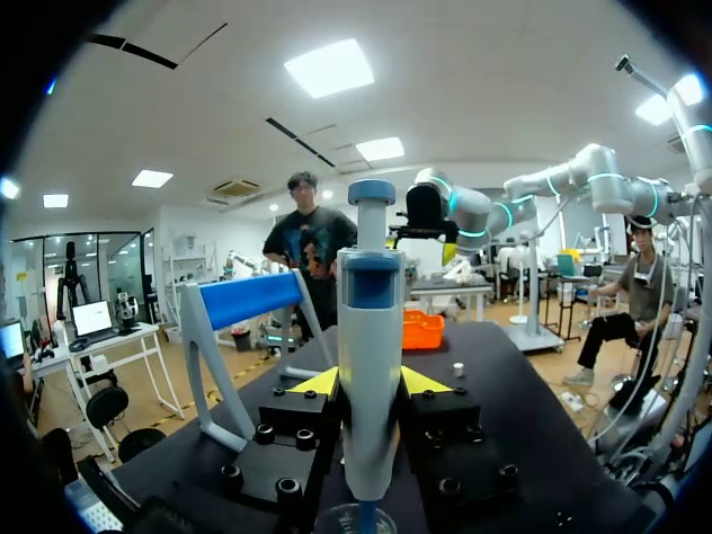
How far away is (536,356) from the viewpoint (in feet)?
5.573

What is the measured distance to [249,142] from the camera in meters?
2.458

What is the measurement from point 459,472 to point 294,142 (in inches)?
128.24

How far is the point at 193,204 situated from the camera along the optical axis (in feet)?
13.275

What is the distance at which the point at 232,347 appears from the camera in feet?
9.673

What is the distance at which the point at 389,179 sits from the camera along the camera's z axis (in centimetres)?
443.4

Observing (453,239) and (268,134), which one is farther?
(268,134)

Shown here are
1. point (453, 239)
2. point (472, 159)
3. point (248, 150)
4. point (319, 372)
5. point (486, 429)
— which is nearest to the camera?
point (486, 429)

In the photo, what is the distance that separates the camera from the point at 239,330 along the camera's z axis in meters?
2.833

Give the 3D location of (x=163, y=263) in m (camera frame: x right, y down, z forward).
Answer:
(-3.737, -0.138, 3.544)

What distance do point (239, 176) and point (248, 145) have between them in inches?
40.30

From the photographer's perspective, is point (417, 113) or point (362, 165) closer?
point (417, 113)

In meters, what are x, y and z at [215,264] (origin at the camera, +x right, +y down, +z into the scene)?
(-3.033, -0.096, 4.546)

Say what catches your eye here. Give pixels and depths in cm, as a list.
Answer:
- pipette (370, 359): 8.8 cm

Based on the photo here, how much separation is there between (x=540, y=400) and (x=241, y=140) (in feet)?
10.565

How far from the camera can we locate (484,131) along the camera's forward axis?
8.104 ft

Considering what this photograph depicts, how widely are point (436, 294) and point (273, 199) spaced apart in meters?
4.105

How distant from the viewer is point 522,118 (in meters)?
1.968
